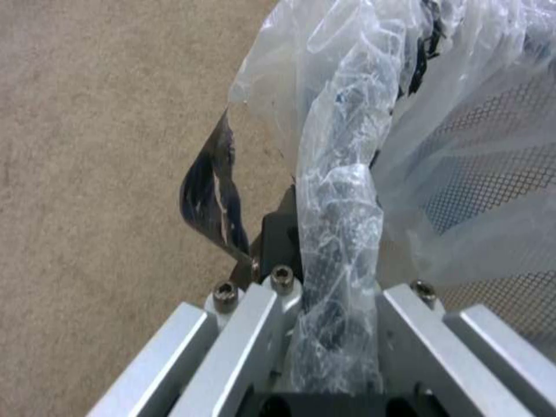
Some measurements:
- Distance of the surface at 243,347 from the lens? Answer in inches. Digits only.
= 2.9
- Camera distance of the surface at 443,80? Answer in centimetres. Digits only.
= 12.8
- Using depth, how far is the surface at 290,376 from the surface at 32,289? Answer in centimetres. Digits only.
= 38.1
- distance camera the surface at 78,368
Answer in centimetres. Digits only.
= 31.1
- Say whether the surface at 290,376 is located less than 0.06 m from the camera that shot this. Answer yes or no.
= No.
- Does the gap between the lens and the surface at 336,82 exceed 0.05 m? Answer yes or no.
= Yes.
